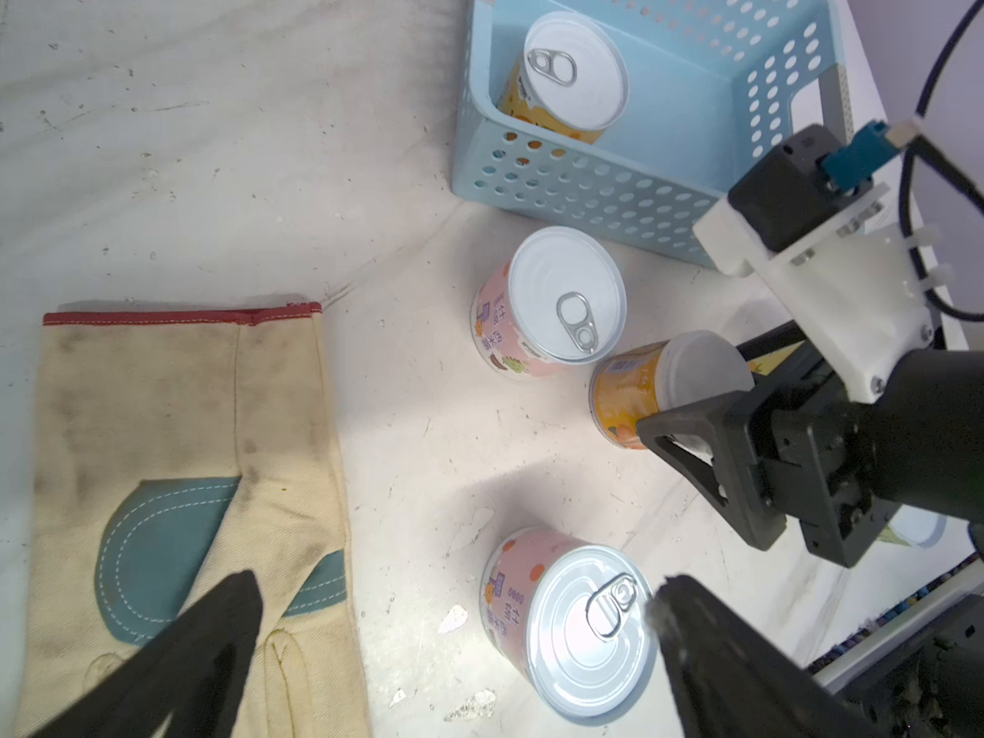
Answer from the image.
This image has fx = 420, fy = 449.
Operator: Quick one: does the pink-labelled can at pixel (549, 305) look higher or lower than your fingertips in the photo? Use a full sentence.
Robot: In the photo, the pink-labelled can at pixel (549, 305) appears higher than the fingertips.
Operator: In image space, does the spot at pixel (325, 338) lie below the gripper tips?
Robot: No.
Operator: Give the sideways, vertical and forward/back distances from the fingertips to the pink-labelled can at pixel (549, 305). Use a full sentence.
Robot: Your fingertips get to the pink-labelled can at pixel (549, 305) if you move the hand 4.8 centimetres to the right, 1.1 centimetres up and 15.7 centimetres forward.
